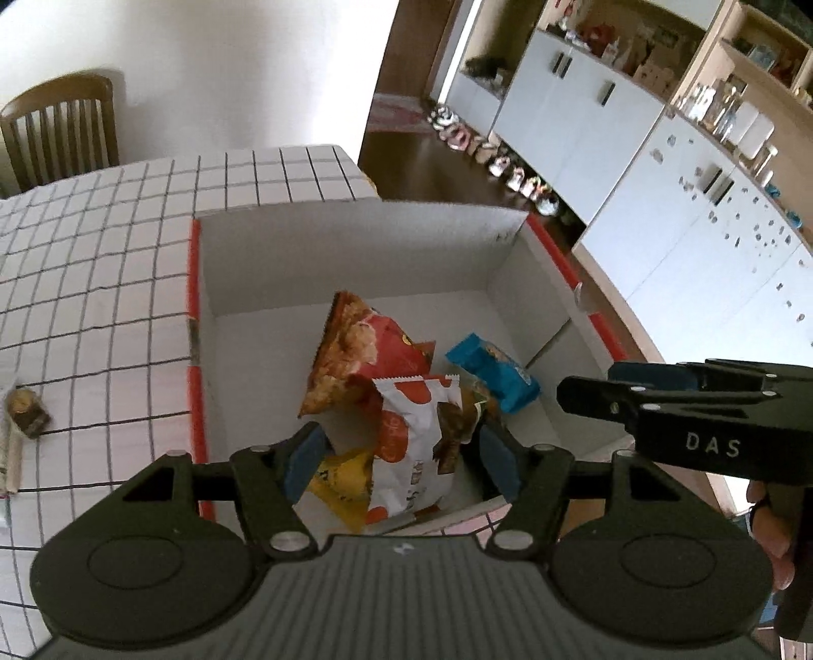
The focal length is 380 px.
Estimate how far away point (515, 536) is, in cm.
6.1
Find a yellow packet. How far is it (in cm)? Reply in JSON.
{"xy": [341, 483], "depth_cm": 21.9}
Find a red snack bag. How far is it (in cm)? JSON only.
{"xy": [366, 356], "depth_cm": 23.5}
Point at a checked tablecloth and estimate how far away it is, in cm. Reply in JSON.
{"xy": [102, 285], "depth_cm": 28.1}
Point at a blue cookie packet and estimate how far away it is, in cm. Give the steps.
Pixel: (496, 371)
Edges: (461, 341), (528, 404)
Apparent size = √((528 − 461)² + (404 − 341)²) = 92 px
Physical size ≈ 7.8 cm
Depth = focal length × physical size ÷ apparent size = 380 × 7.8 ÷ 92 = 32.2 cm
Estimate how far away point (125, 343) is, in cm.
26.0
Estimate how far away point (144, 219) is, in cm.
33.8
